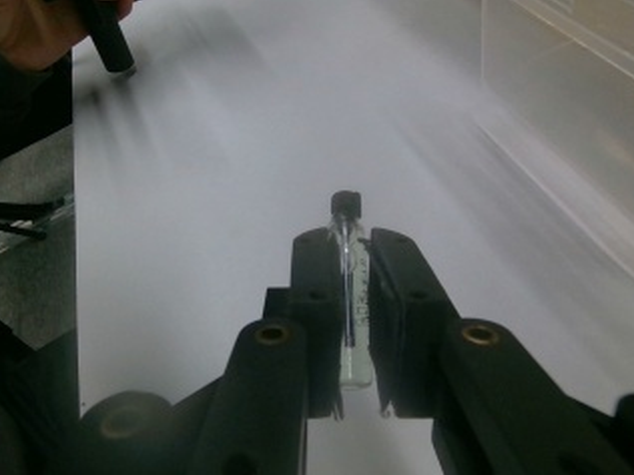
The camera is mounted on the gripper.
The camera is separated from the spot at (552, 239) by 19 centimeters.
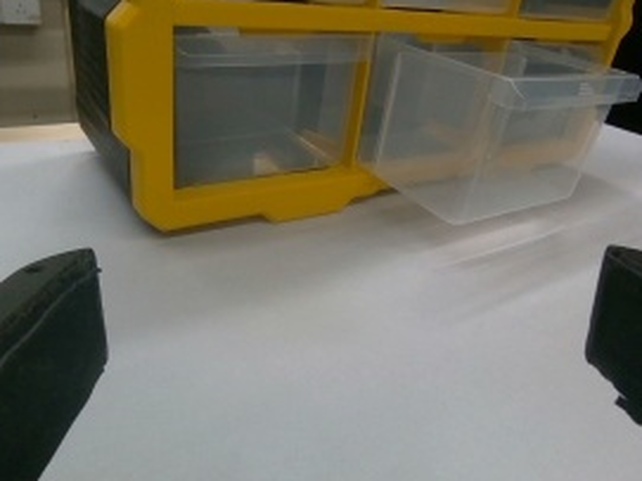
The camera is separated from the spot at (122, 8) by 21 centimeters.
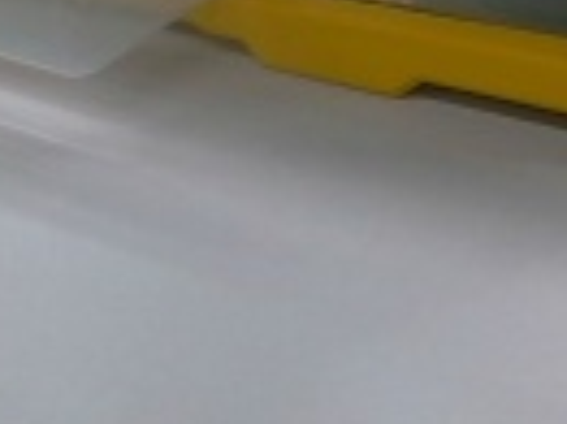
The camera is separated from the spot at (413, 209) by 26 centimeters.
